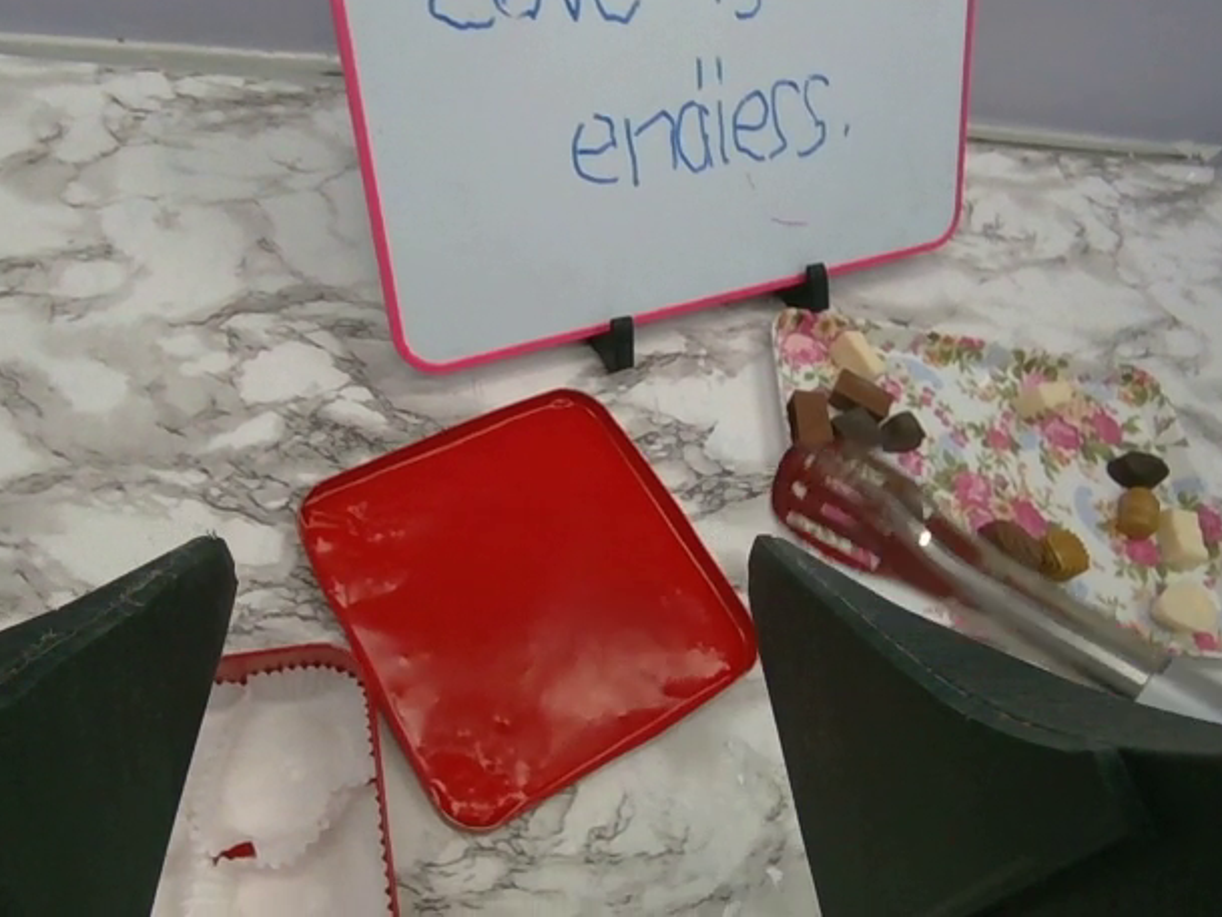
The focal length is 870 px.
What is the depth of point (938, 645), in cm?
9.5
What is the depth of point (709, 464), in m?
0.506
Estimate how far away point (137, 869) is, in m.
0.111
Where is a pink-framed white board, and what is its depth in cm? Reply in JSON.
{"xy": [661, 125], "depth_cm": 48.8}
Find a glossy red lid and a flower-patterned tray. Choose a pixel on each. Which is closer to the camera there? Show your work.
Glossy red lid: at (542, 615), depth ≈ 43.2 cm
Flower-patterned tray: at (1014, 470), depth ≈ 54.8 cm
Comparison: 43.2 < 54.8
Answer: glossy red lid
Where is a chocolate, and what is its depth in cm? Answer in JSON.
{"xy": [1138, 470], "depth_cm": 55.5}
